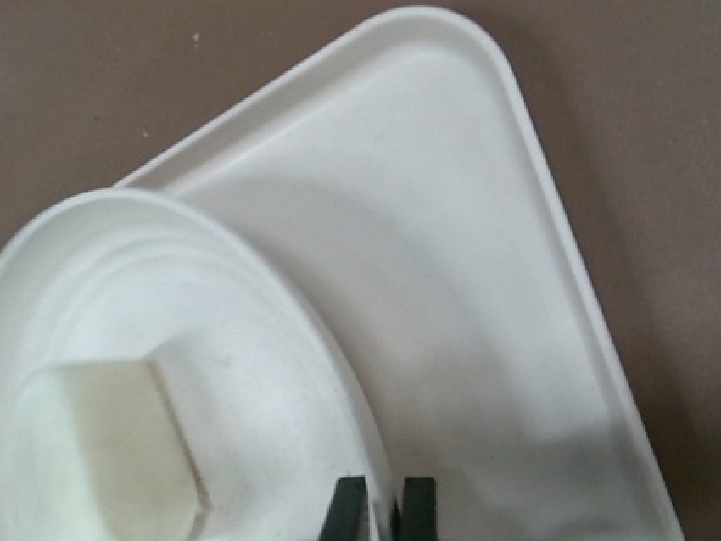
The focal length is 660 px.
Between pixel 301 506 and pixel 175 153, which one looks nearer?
pixel 301 506

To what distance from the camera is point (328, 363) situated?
0.561 feet

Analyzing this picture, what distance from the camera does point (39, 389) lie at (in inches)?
8.10

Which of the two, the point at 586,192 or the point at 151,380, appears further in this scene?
the point at 151,380

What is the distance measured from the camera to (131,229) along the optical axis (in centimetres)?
21.3

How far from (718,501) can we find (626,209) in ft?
0.23

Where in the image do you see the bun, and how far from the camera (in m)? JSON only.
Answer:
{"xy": [109, 460], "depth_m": 0.199}

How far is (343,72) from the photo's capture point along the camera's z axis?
201mm

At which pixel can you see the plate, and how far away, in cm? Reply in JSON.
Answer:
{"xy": [236, 324], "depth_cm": 20.6}

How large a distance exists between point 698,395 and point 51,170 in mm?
261

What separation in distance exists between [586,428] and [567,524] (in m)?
0.03

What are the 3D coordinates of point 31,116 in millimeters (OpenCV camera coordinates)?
(-141, -67, 298)

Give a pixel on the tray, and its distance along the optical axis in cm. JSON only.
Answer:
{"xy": [457, 241], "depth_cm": 17.8}

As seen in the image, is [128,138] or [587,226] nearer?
[587,226]

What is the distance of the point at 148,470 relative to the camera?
206 mm

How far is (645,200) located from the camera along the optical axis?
0.504 ft

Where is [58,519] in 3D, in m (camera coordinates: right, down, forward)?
(-0.086, 0.072, 0.196)

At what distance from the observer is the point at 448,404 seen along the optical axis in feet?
0.58

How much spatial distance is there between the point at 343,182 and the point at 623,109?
3.29 inches

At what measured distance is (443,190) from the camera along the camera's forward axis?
18.2cm
